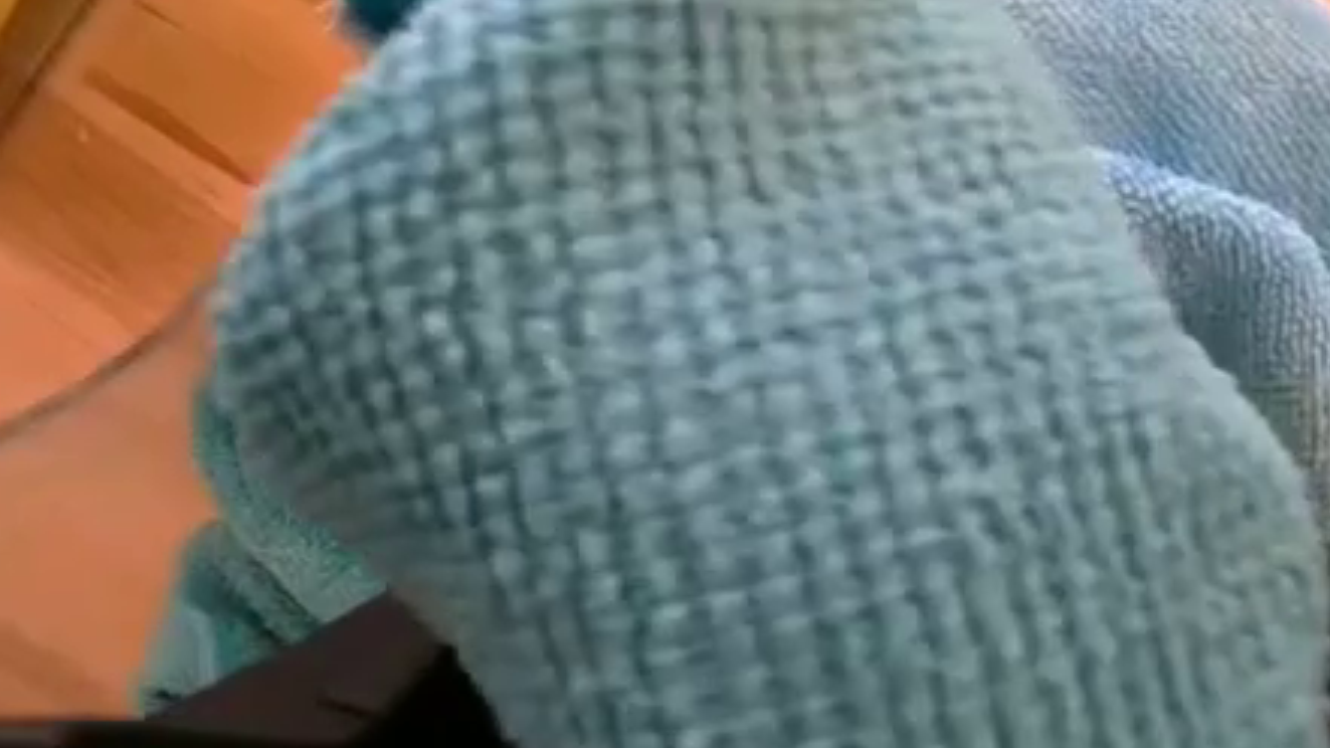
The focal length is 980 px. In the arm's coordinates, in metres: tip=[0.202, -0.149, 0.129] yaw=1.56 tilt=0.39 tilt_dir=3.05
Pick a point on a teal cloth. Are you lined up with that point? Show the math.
Teal cloth: pixel (803, 469)
Spot straight below the gripper: (881, 518)
Error right in the image ≈ -0.011 m
Error up in the image ≈ 0.010 m
Image right, in the arm's axes = (cos(yaw), sin(yaw)) = (cos(1.56), sin(1.56)) = (0.011, 1.000)
Image up, in the arm's axes = (-sin(yaw), cos(yaw)) = (-1.000, 0.011)
Move = error right × image right + error up × image up = -0.011 × (0.011, 1.000) + 0.010 × (-1.000, 0.011) = (-0.010, -0.011) m
New position = tip + move = (0.202, -0.149) + (-0.010, -0.011) = (0.192, -0.160) m
Length of the move = √((-0.010)² + (-0.011)²) = 0.015 m
Lined up (within 0.02 m)? 0.015 < 0.02, so yes
